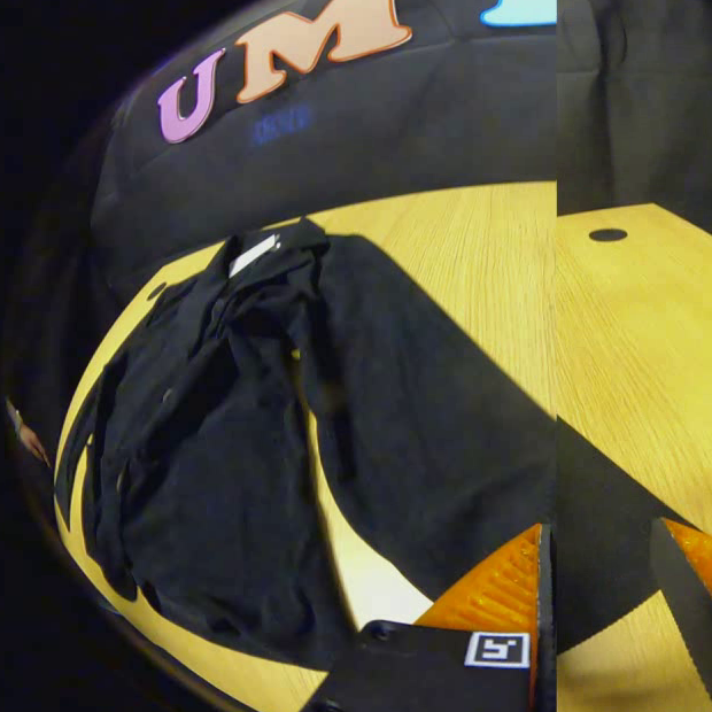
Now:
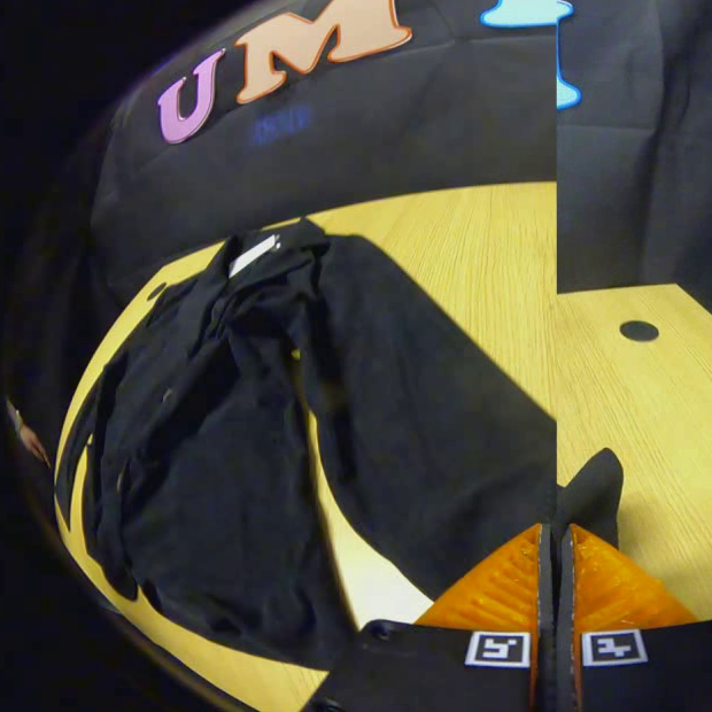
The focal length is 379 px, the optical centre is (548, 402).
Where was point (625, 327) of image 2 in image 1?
[595, 233]
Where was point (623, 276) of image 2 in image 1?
[597, 200]
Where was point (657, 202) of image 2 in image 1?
[617, 132]
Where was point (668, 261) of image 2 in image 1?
[642, 184]
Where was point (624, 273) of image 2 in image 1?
[598, 198]
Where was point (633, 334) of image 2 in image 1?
[604, 237]
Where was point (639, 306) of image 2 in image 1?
[609, 219]
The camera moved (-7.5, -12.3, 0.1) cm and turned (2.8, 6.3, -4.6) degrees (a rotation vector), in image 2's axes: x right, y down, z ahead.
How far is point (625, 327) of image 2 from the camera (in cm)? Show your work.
In image 1: (595, 233)
Lens distortion: too large to triangulate
Depth by eye ≈ 49.0 cm
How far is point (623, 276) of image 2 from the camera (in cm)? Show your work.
In image 1: (597, 200)
Lens distortion: too large to triangulate
Depth by eye ≈ 61.7 cm
